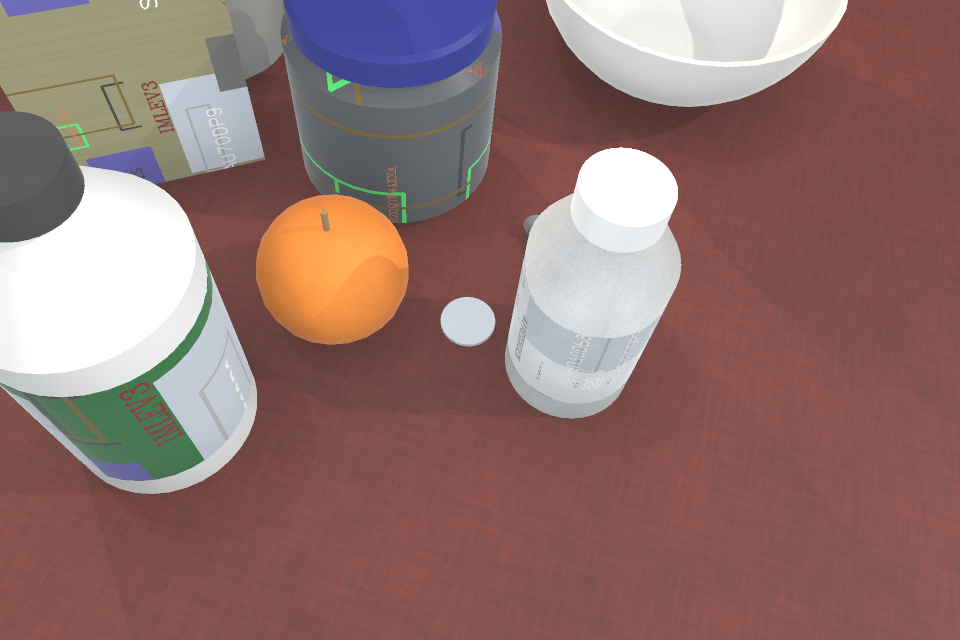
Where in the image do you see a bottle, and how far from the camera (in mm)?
[594, 284], 247 mm

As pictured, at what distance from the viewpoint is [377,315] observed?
303 millimetres

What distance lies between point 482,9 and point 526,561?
20.5cm

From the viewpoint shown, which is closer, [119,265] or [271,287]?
[119,265]

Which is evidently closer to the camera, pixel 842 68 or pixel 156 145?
pixel 156 145

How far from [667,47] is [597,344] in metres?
0.233

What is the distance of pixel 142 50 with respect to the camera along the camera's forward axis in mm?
305

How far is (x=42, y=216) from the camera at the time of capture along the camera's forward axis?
0.617 feet

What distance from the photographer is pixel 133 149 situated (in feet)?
1.128

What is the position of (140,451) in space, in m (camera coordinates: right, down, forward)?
(-0.111, 0.043, 0.260)

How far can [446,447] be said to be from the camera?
1.022ft

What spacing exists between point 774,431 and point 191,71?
27.8cm

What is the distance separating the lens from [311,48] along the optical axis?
0.948 feet

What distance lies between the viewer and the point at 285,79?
1.327 ft

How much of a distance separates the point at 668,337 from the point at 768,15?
0.202 metres

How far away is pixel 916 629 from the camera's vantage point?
0.289 m

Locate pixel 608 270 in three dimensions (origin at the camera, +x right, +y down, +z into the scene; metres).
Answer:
(0.039, -0.015, 0.244)
